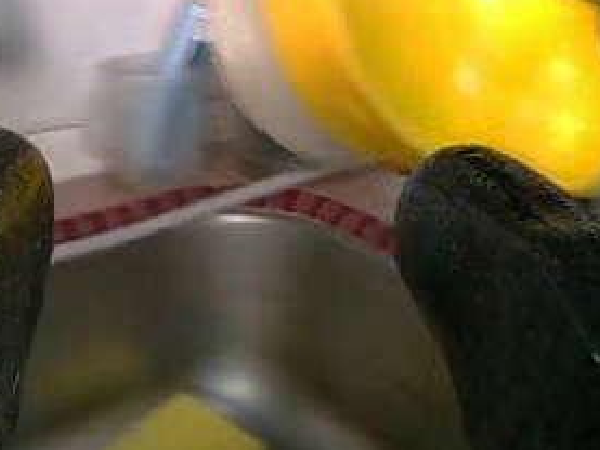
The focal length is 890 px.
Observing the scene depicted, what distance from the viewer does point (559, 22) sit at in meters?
0.258

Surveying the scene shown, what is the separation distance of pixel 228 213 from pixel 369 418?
14.6cm

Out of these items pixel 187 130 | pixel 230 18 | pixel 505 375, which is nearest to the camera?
pixel 505 375

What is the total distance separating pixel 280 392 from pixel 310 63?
15.48 inches

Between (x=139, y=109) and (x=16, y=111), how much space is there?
0.266 feet

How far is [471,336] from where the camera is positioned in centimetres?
9.3

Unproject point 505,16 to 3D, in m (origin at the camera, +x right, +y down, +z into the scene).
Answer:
(0.059, -0.062, 0.262)

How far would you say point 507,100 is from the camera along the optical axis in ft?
0.858

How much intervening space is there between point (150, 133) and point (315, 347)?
16.6 centimetres

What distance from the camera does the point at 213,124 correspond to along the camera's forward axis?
567 mm

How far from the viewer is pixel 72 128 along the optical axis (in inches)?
22.14

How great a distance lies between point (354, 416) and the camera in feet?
1.795

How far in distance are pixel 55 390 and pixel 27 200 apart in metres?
0.450

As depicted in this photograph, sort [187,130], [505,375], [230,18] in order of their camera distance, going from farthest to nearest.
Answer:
[187,130] → [230,18] → [505,375]

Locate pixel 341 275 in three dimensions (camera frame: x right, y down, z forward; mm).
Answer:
(22, 28, 531)

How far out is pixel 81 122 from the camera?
1.847 feet

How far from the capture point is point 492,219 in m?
0.089

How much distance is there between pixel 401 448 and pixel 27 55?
1.062 feet

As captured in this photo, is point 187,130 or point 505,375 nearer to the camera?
point 505,375

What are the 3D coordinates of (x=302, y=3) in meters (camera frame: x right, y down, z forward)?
(0.000, -0.053, 0.205)

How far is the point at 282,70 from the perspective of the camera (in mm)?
219
